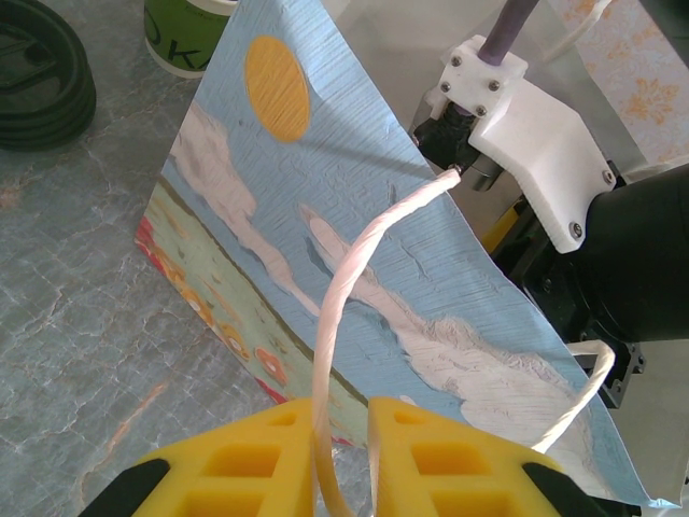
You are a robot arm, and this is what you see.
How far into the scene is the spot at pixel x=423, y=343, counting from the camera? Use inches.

6.5

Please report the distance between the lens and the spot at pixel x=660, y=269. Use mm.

128

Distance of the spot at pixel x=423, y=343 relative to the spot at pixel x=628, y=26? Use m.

0.543

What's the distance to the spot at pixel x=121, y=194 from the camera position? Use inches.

12.7

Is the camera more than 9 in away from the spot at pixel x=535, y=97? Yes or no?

no

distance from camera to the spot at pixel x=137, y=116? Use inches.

13.6

